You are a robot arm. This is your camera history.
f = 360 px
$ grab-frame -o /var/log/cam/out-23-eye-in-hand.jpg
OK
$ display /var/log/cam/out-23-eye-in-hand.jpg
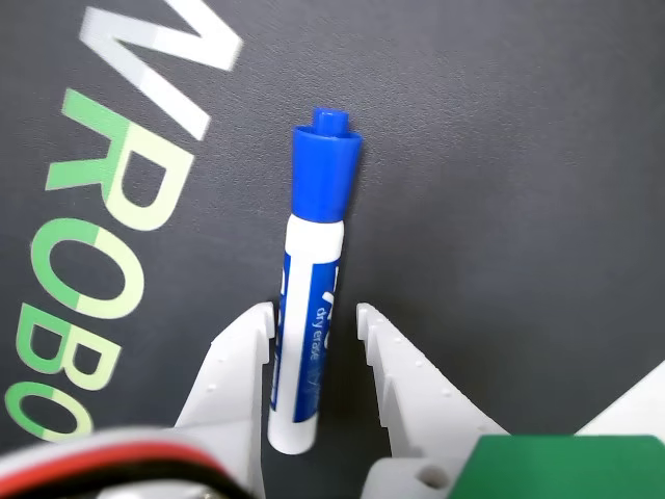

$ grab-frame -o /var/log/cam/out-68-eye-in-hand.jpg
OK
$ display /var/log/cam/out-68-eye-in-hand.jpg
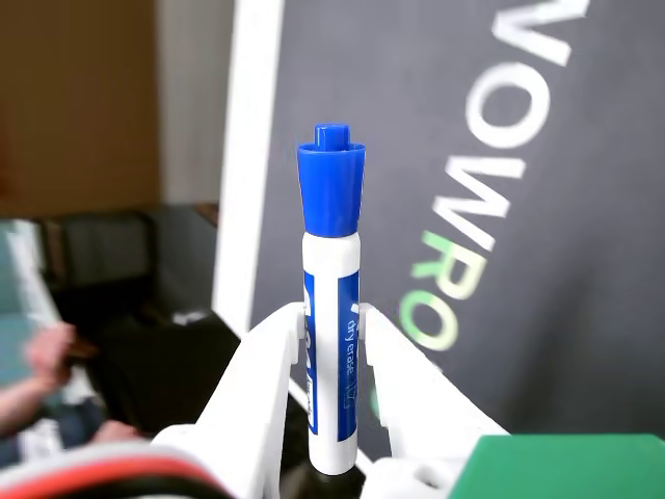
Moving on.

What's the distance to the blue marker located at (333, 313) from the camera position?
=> approximately 120 mm
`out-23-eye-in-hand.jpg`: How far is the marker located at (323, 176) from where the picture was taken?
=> approximately 97 mm
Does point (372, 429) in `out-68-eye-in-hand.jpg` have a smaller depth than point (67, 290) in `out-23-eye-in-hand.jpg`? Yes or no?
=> no
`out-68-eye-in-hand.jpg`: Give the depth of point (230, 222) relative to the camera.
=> approximately 414 mm
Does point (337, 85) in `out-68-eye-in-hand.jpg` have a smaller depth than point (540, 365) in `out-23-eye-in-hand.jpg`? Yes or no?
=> no
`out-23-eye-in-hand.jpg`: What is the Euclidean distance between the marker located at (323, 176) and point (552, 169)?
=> approximately 67 mm
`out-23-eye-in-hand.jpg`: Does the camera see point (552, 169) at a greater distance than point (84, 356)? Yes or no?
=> no
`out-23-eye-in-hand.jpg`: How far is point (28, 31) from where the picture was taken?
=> approximately 96 mm
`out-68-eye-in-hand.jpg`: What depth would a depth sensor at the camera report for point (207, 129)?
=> approximately 592 mm
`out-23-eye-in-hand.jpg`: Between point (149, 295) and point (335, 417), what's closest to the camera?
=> point (149, 295)
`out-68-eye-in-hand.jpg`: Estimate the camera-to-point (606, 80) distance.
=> approximately 157 mm
